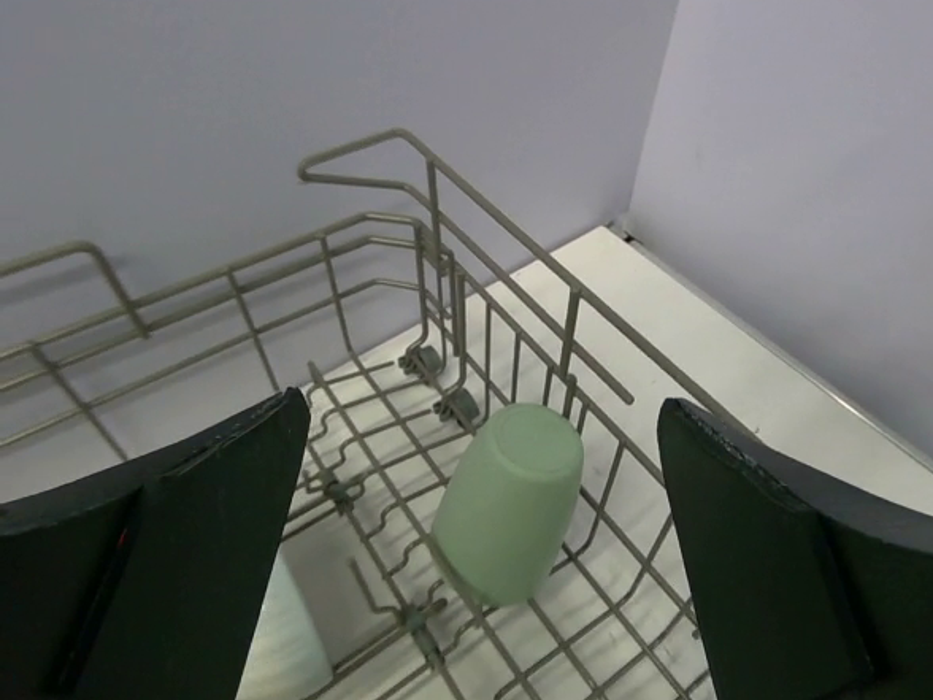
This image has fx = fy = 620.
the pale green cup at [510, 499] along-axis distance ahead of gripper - 0.052 m
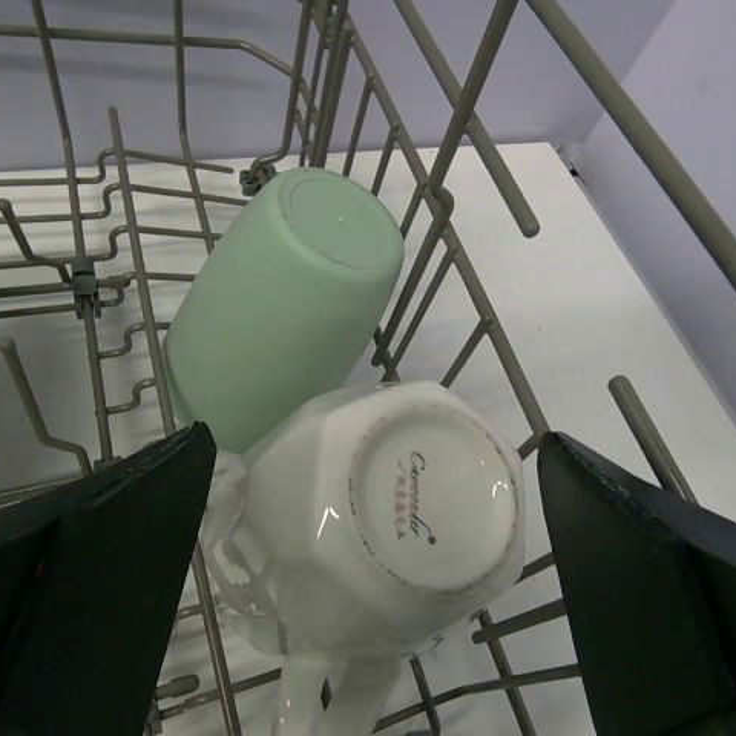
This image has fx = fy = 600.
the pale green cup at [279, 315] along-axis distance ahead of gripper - 0.055 m
